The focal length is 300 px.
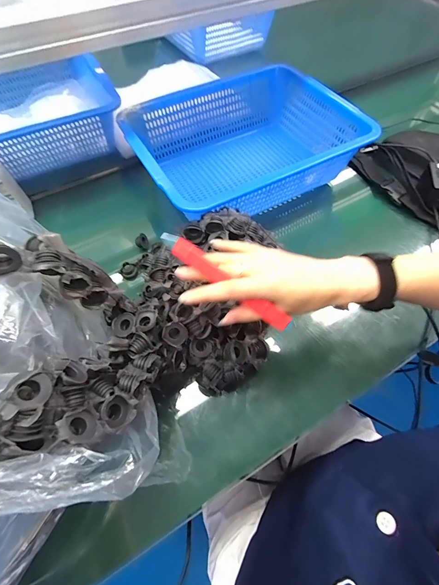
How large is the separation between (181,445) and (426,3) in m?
1.640

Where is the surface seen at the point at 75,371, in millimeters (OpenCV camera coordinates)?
(-121, 66, 261)

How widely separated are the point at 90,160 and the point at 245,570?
74.4cm

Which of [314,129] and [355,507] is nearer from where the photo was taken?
[355,507]

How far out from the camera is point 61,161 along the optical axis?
24.18 inches

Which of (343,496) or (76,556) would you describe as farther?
(76,556)

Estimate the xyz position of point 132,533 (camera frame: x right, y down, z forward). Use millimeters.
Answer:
(-145, 405, 529)

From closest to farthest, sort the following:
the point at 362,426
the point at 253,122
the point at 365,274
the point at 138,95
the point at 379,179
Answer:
the point at 365,274 → the point at 362,426 → the point at 379,179 → the point at 253,122 → the point at 138,95

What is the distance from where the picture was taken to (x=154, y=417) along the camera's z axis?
0.988ft

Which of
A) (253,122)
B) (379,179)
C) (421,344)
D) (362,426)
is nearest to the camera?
(421,344)

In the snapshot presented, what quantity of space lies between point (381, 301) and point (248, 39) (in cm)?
94.4

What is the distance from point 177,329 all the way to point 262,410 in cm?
15.8

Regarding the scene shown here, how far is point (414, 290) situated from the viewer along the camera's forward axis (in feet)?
1.000

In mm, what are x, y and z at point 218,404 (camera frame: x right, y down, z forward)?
(-1, 146, 402)

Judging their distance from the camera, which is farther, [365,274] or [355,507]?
[365,274]

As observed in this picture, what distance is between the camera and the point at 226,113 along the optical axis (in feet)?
2.096

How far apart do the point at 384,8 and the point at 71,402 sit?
5.269 ft

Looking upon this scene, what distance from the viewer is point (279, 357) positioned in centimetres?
43.9

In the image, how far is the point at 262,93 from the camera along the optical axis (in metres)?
0.636

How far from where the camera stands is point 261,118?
67.8cm

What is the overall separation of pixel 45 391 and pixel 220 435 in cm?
23.3

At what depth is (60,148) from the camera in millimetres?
599
